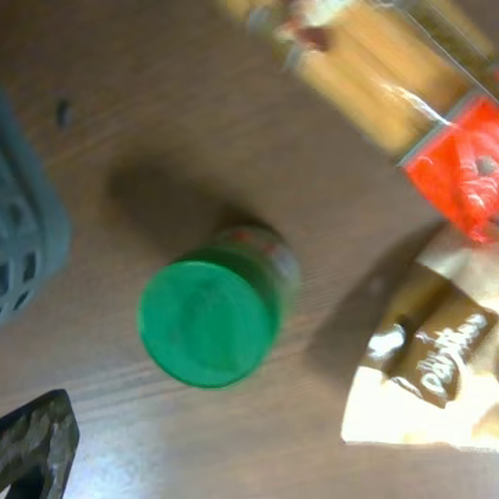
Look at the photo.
the brown packet seen at (x=462, y=369) offset from the jaw tips along pointing direction (millimeters): 129
sideways alignment to the brown packet seen at (x=462, y=369) (millimeters; count left as positive): -83
